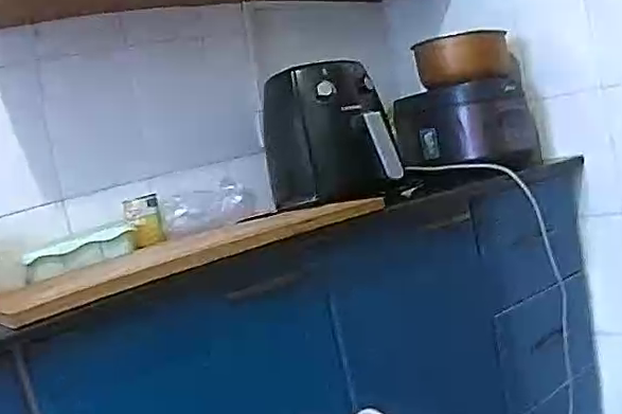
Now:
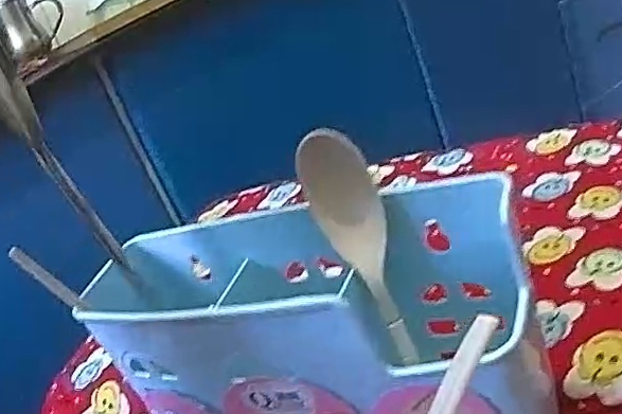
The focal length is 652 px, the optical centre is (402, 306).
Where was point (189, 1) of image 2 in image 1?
[119, 300]
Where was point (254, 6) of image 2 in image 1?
[183, 312]
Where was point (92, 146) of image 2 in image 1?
out of view
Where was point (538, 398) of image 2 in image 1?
out of view
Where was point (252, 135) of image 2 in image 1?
out of view
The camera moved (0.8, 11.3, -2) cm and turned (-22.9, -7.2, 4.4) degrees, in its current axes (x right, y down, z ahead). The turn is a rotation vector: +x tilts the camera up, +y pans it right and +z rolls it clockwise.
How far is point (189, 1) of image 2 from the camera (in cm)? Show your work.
Match in image 1: (119, 300)
Lens distortion: too large to triangulate
Depth by eye ≈ 75.0 cm
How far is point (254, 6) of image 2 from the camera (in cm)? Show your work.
Match in image 1: (183, 312)
Lens distortion: too large to triangulate
Depth by eye ≈ 81.1 cm
